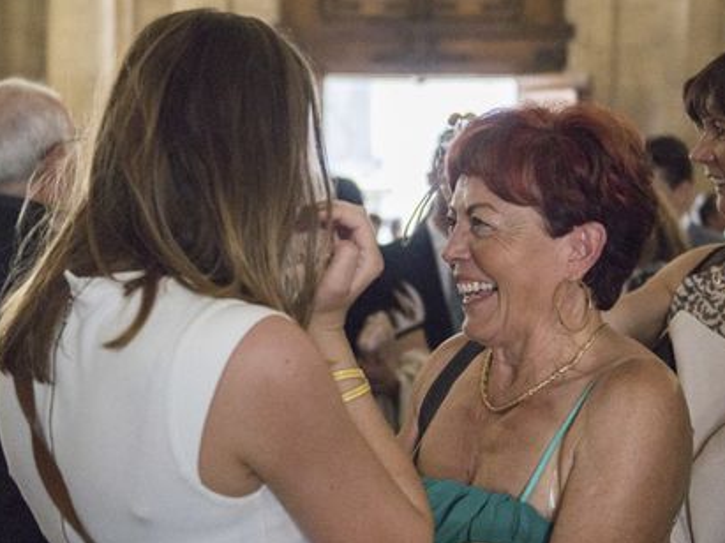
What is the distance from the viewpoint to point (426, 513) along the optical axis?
6.17 feet

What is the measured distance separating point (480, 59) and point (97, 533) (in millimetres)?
10670

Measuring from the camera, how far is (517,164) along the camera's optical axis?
7.58 ft

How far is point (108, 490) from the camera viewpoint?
5.92 feet

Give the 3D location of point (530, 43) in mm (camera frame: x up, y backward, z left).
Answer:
(1841, -12300, -1350)

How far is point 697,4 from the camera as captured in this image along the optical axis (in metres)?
11.4

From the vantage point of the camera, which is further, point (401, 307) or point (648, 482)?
point (401, 307)

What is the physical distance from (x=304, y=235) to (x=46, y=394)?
0.38 metres

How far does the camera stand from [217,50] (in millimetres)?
1879

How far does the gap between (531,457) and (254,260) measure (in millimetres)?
657

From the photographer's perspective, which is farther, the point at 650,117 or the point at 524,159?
the point at 650,117

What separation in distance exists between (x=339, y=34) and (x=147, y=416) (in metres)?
10.6

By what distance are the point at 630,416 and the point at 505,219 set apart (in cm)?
38

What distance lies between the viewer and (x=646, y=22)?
1203cm

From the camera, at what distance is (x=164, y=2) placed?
11.6 meters

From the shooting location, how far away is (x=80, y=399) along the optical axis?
6.00 feet

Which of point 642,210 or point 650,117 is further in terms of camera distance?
point 650,117

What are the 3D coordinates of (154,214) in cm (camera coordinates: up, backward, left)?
(7, -185, 25)

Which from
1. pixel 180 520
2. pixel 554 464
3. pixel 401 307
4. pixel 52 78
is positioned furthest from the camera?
pixel 52 78

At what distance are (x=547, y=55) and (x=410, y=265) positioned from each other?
7346 mm

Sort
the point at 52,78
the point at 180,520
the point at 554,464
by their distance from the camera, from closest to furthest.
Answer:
the point at 180,520
the point at 554,464
the point at 52,78

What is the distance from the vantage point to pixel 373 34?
12.2 m

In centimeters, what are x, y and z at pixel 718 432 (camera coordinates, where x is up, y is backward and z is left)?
(-27, -257, -60)
